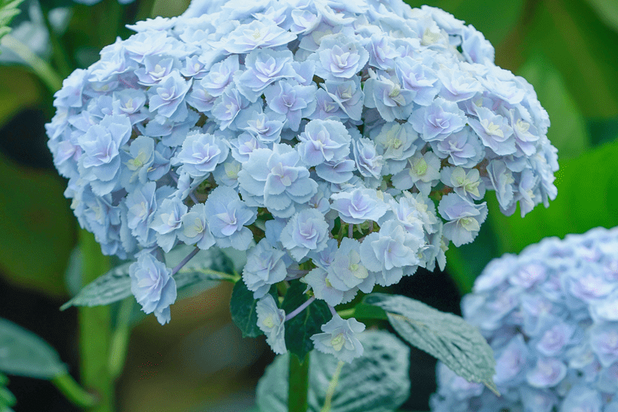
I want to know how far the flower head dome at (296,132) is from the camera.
About 59.2 cm from the camera.

